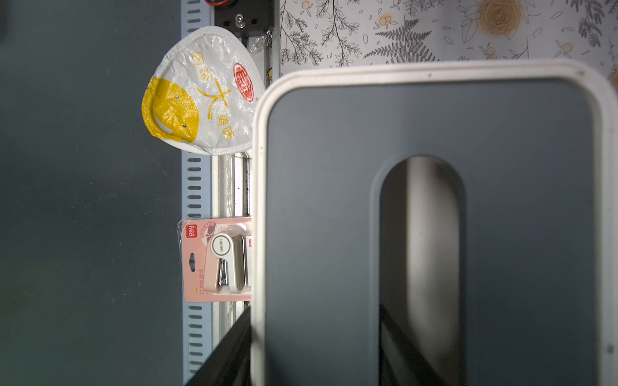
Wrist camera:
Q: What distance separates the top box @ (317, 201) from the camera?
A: 8.1 centimeters
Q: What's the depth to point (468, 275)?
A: 7.9 centimeters
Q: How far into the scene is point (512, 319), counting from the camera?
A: 7.9 centimeters
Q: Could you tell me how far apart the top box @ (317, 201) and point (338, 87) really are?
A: 4.0 centimeters
